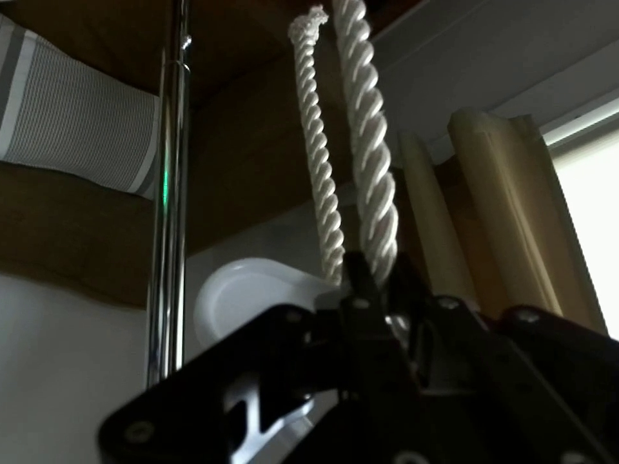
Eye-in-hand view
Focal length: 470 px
camera-to-point (400, 303) distance (cm): 15
distant one of point (0, 331), point (260, 248): point (260, 248)
est. distance point (0, 331) to point (260, 248) (cm): 85
point (39, 316) camera distance (cm): 125
depth to point (601, 80) (cm): 113
depth to point (456, 256) (cm): 102
point (23, 327) depth (from camera) (cm): 122
